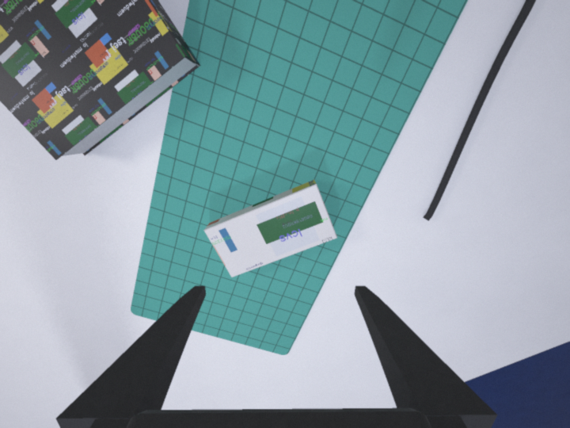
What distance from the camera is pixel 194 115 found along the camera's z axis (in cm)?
21.9

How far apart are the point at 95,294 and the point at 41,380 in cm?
18.4

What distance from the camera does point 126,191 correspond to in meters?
0.245

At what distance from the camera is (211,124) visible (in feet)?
0.728

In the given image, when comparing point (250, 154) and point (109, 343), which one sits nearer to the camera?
point (250, 154)

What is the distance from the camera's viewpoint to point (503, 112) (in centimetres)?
22.0

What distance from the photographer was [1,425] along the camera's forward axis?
37.1 cm

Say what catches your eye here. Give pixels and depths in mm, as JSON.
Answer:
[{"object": "box", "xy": [271, 229], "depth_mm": 236}]

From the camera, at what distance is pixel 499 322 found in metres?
0.304

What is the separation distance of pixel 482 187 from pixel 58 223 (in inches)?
17.27

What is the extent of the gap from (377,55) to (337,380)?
0.389m

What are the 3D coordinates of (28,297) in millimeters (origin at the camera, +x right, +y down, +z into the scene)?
(-305, 99, 289)

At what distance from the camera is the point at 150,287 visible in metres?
0.283

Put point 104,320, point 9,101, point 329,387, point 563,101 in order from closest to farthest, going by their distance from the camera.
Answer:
point 9,101 < point 563,101 < point 104,320 < point 329,387

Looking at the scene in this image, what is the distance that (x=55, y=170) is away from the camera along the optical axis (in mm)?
237

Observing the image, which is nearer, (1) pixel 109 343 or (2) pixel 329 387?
(1) pixel 109 343

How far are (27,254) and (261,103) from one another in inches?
12.04

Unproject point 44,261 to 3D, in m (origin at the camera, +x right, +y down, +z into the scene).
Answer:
(-0.269, 0.053, 0.272)
